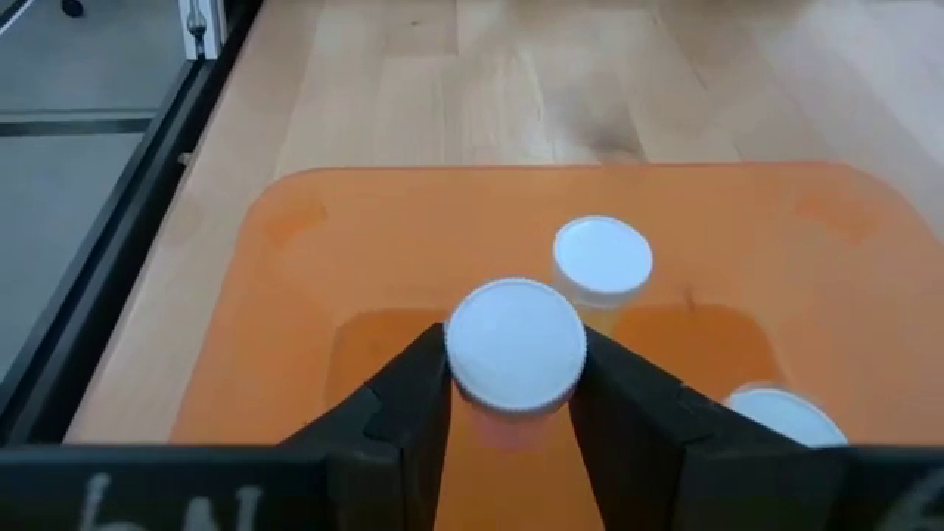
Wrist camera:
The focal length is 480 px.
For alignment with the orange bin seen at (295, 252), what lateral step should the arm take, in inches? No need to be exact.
left: 3in
